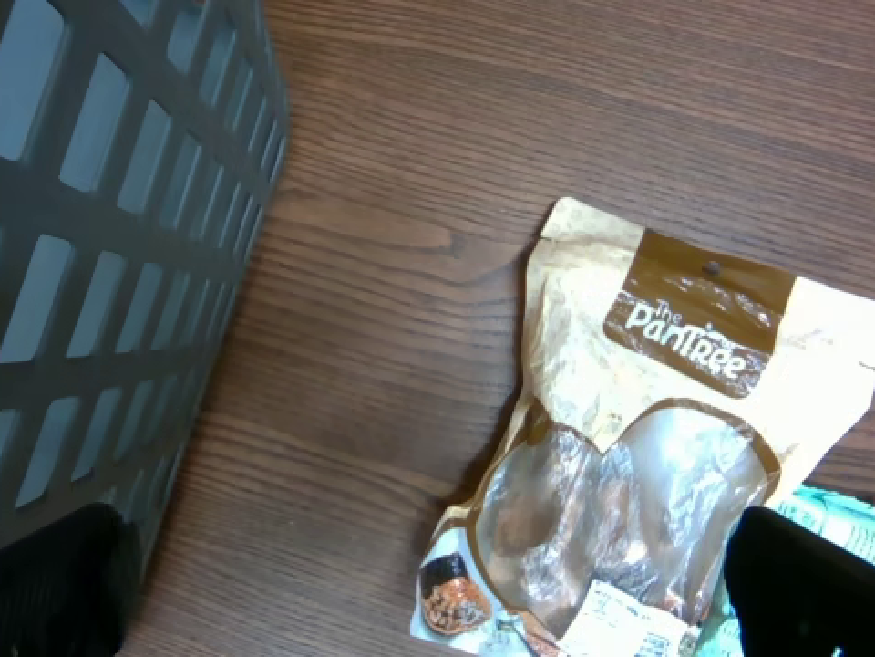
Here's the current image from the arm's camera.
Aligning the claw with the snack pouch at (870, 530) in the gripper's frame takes 20.6 centimetres right and 12.4 centimetres down.
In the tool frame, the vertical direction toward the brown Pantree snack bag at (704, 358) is down.
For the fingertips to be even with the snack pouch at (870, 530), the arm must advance 12.6 centimetres.
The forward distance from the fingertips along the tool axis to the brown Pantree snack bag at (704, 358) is 15.9 centimetres.
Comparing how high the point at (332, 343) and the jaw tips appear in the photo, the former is higher.
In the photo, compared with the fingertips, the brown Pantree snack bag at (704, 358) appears higher.
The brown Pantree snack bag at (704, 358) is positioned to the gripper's right.
